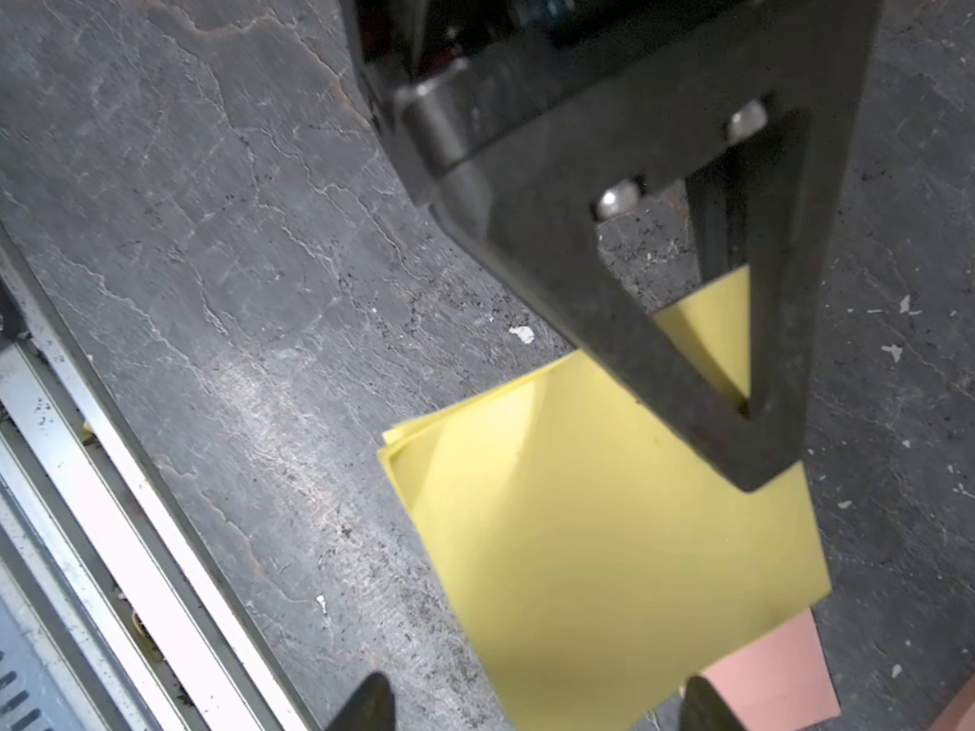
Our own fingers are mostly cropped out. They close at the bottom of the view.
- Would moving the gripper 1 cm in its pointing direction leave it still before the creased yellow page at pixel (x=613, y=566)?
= yes
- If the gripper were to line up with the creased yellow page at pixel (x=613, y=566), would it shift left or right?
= right
